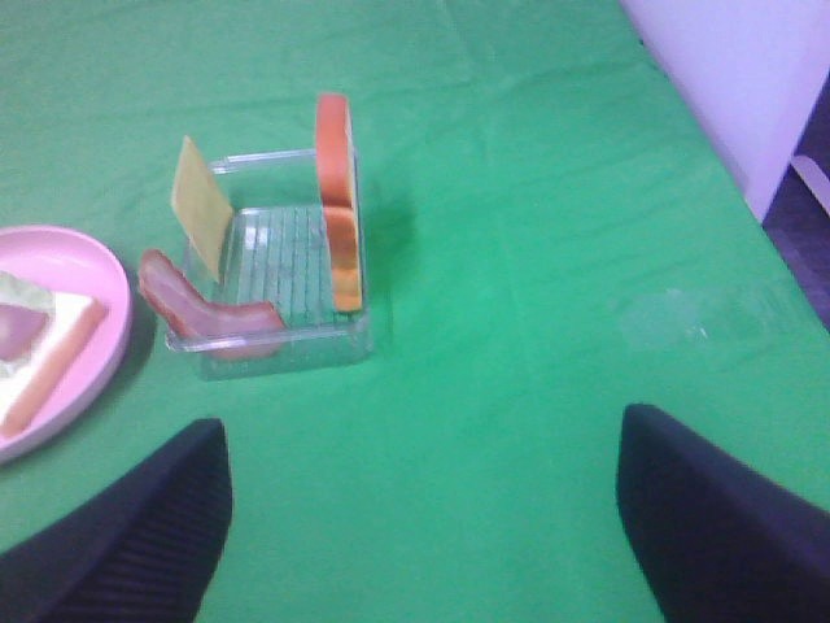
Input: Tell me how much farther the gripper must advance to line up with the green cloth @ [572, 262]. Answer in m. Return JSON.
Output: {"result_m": 0.379}
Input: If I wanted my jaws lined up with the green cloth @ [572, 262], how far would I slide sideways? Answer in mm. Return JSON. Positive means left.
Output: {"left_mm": -132}
